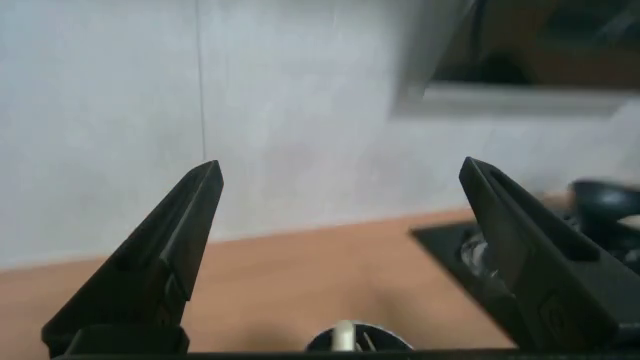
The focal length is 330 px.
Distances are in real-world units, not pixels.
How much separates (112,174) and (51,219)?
0.482 feet

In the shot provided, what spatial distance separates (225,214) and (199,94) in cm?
28.4

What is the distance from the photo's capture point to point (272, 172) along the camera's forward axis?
0.766 m

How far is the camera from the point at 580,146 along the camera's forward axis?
1.225 meters

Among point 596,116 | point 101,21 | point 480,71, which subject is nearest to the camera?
point 101,21

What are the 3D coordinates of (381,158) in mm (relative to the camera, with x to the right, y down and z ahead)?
(170, -70, 873)

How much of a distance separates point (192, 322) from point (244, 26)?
1.802 ft

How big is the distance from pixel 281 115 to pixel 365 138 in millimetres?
233

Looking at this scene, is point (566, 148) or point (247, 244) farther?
point (566, 148)

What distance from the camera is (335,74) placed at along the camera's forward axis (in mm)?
713

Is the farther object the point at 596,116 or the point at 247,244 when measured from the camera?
the point at 596,116

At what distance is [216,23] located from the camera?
0.580 m

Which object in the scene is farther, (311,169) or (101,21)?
(311,169)

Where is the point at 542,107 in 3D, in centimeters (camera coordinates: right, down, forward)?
(72.2, -24.8, 102.8)

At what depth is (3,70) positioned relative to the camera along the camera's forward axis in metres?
0.499

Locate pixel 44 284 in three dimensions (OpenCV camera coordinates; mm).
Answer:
(-507, 185, 594)

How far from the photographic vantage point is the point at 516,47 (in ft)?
1.965

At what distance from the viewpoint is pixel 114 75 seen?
1.827ft

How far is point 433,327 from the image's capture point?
26.55 inches

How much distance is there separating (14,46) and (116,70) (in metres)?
0.134

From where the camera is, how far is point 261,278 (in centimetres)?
70.9

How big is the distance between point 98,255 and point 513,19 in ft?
3.102

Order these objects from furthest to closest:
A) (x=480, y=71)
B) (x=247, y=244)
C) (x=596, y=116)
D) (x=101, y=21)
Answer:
1. (x=596, y=116)
2. (x=247, y=244)
3. (x=480, y=71)
4. (x=101, y=21)
